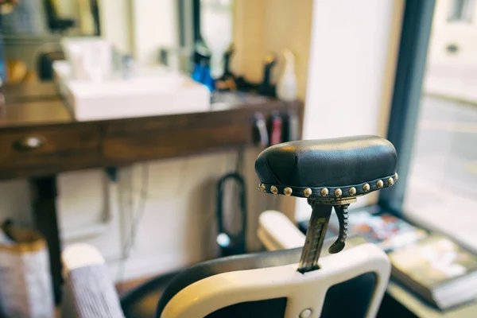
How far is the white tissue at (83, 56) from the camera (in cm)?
177.1
